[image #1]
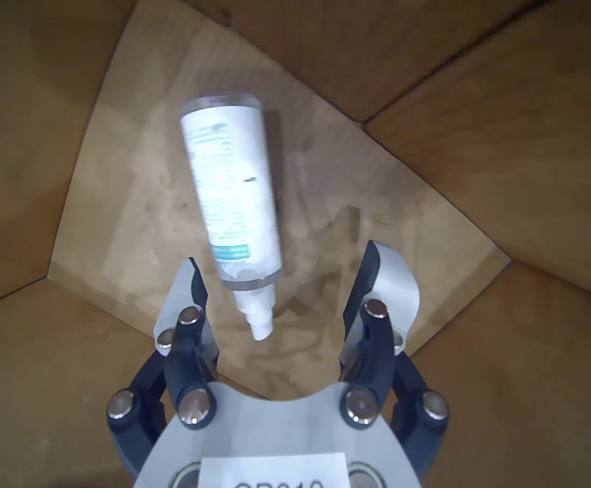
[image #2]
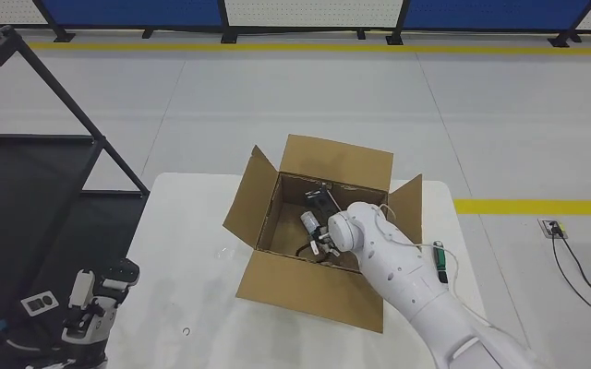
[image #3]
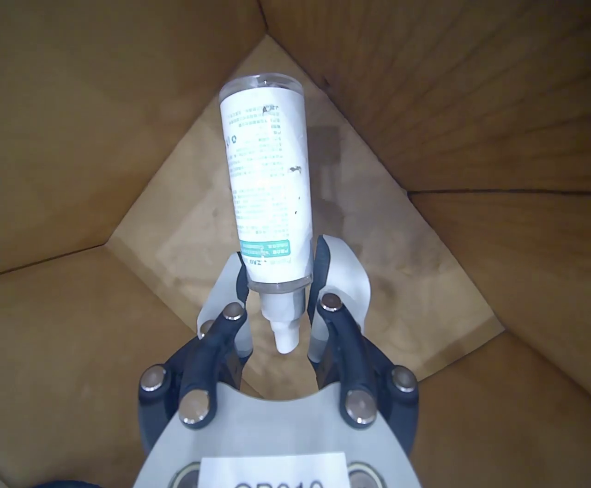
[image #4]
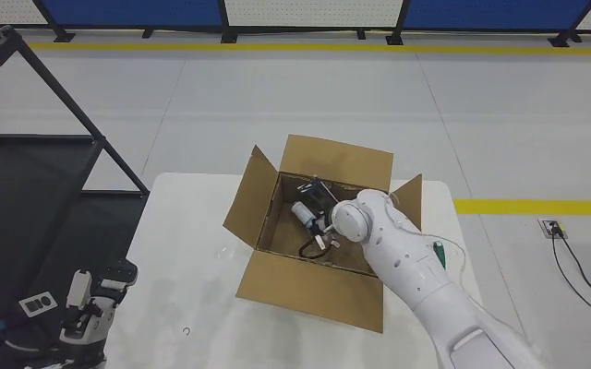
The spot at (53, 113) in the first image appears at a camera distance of 0.113 metres.
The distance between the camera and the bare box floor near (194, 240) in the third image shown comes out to 0.194 metres.
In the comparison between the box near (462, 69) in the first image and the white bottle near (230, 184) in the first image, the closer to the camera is the box.
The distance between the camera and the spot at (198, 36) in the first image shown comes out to 0.119 metres.
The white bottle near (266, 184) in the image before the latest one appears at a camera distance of 0.089 metres.
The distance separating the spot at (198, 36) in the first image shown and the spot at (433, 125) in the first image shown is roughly 0.135 metres.
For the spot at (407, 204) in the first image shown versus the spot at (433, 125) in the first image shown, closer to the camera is the spot at (433, 125) in the first image shown.
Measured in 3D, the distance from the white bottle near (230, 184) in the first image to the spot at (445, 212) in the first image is 0.138 metres.
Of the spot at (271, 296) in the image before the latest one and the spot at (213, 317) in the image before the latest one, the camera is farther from the spot at (271, 296) in the image before the latest one.
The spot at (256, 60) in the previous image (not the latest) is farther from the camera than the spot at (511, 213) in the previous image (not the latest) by 0.072 metres.
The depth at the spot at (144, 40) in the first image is 0.121 metres.
